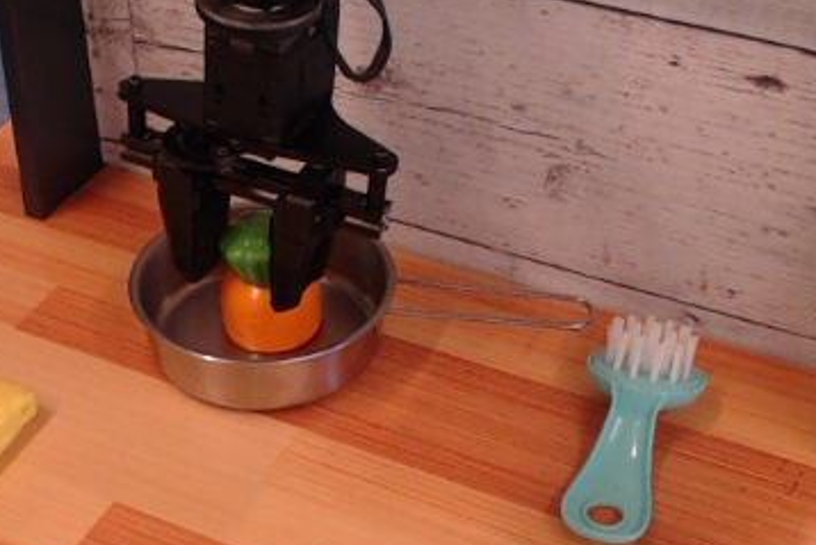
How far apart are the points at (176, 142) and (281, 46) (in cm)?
6.4
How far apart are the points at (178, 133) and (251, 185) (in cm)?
3.1
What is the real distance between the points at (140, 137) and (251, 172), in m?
0.043
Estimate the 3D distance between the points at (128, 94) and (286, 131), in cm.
5.9
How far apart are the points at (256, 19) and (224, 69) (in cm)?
2.6
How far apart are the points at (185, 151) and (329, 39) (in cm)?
6.1
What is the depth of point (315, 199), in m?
0.458
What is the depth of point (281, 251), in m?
0.475
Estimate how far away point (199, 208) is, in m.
0.487
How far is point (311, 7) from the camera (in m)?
0.425
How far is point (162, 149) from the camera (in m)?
0.473
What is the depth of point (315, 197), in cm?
45.8
